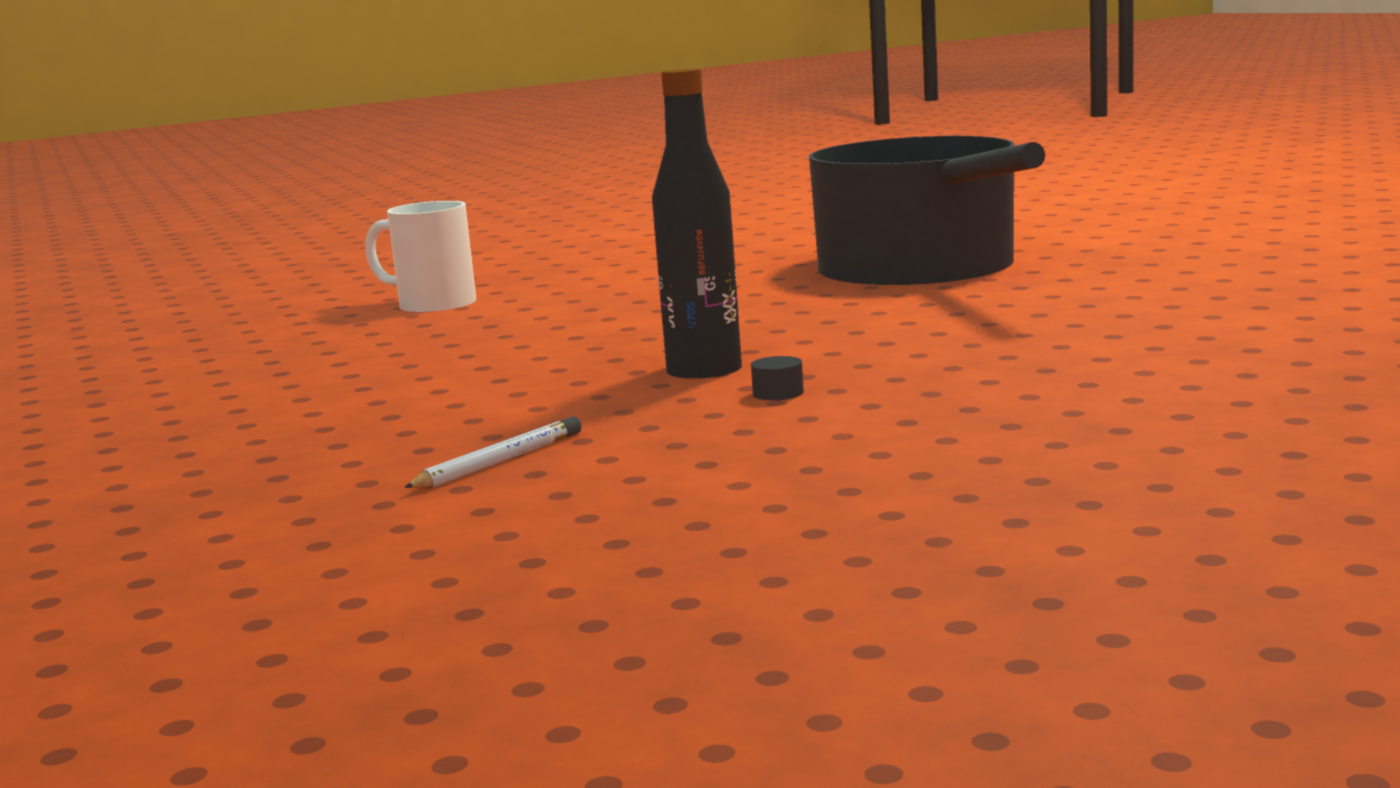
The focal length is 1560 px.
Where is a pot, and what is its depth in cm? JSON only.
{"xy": [917, 208], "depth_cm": 145.1}
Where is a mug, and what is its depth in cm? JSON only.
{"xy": [427, 255], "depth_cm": 150.8}
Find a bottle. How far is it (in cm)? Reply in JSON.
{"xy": [694, 241], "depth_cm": 117.4}
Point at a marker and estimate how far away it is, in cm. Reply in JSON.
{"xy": [496, 453], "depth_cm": 102.6}
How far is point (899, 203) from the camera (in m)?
1.452
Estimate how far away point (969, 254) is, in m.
1.472
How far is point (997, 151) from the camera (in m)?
1.329
